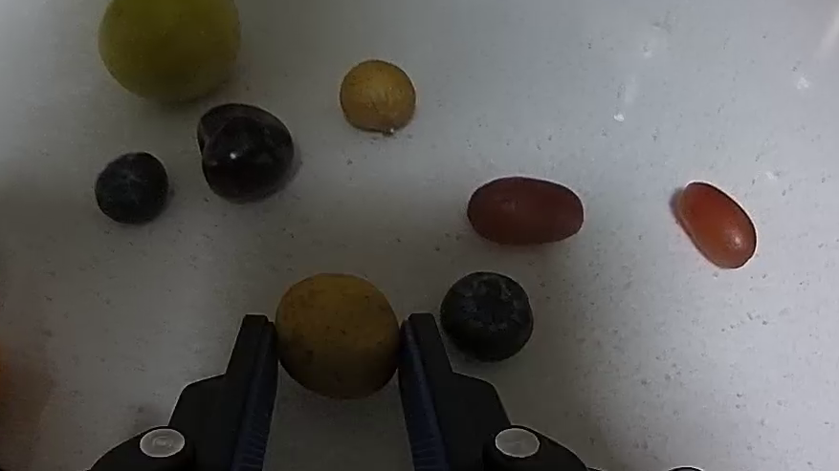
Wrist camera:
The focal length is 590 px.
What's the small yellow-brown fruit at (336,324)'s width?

Probably around 2.2 centimetres.

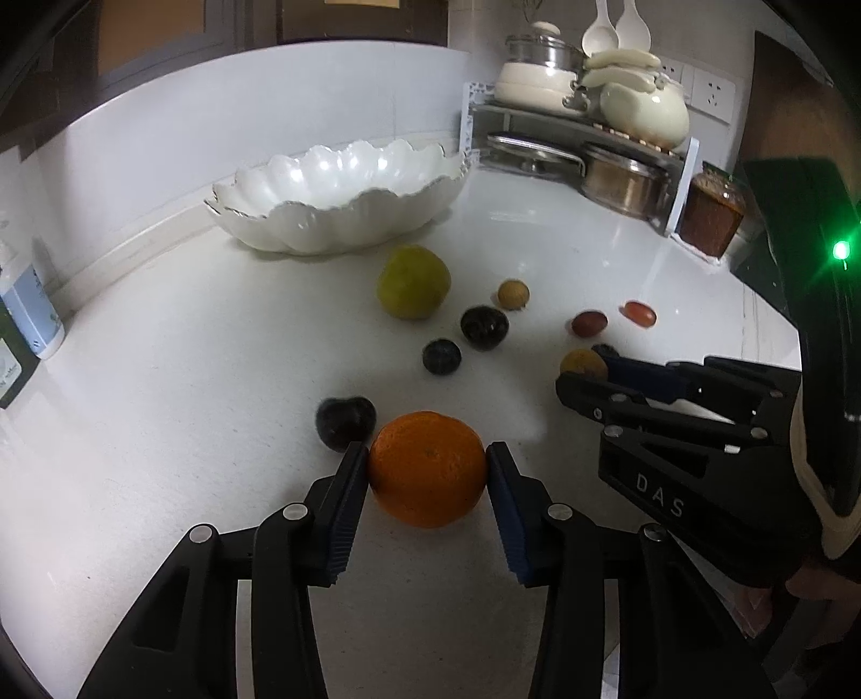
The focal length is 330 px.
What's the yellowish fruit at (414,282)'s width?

Probably around 4.3 centimetres.

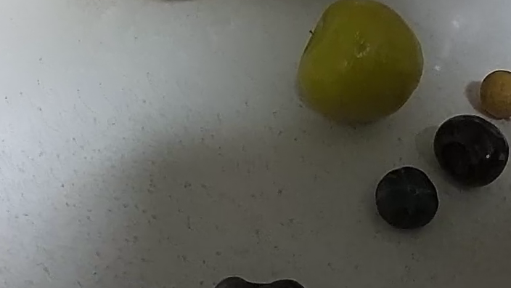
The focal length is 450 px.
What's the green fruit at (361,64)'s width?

Probably around 4.3 centimetres.

